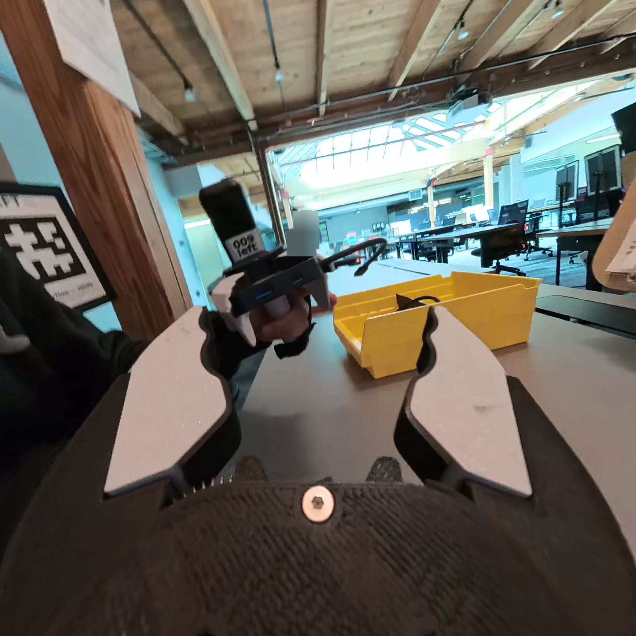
The camera depth at the wooden post at pixel (103, 172) is 29.1 inches.
Pixel (286, 608) appears at a camera distance of 1.5 inches.
Of the grey table at pixel (327, 396) and the switch at pixel (275, 292), the one farther from the camera is the grey table.
Subtracting the depth of pixel (47, 325) from that of pixel (635, 166) gives 43.2 inches.
